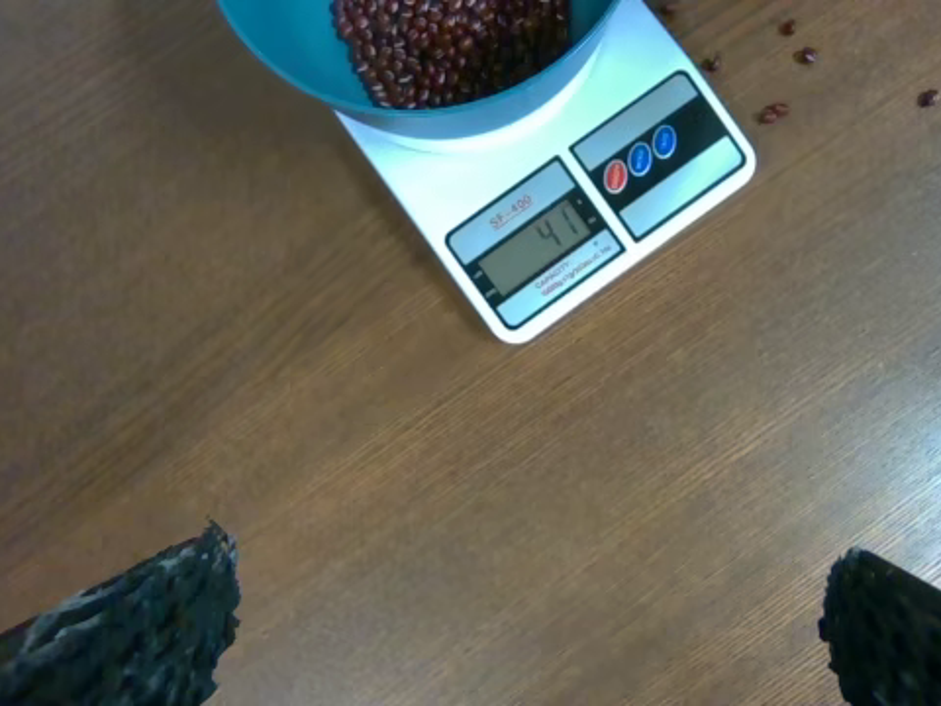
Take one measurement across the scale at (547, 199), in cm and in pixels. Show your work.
Actual size: about 15.3 cm
Edges: (424, 234), (683, 51)
Apparent size = sqrt((683 - 424)^2 + (234 - 51)^2) = 317 px
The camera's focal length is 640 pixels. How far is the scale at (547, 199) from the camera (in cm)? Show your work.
Depth = focal length * actual size / apparent size = 640 * 15.3 / 317 = 30.9 cm
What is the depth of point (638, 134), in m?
0.304
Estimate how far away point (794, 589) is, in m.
0.303
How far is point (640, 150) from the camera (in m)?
0.304
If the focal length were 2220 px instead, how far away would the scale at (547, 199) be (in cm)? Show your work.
Depth = focal length * actual size / apparent size = 2220 * 15.3 / 317 = 107.1 cm
